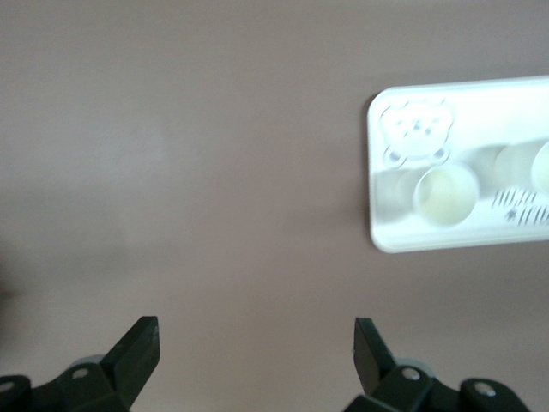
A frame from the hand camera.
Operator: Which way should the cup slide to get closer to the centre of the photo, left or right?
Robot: left
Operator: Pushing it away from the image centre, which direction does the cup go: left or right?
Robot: right
